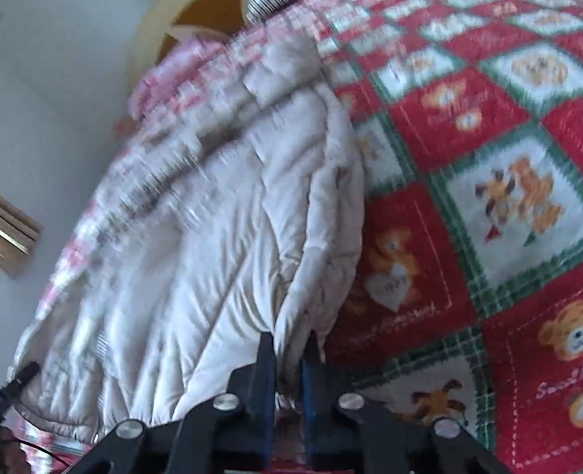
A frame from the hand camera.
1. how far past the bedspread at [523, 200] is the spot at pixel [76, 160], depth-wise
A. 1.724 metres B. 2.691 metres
A
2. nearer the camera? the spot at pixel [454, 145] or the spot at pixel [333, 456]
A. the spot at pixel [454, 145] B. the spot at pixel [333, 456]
B
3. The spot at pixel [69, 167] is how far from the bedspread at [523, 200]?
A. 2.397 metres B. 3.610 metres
A
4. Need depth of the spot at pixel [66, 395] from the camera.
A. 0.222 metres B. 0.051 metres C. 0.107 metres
A
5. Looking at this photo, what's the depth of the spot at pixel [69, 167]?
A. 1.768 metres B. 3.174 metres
A
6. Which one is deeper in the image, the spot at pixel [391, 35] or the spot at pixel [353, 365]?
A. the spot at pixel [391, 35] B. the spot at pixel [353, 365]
A
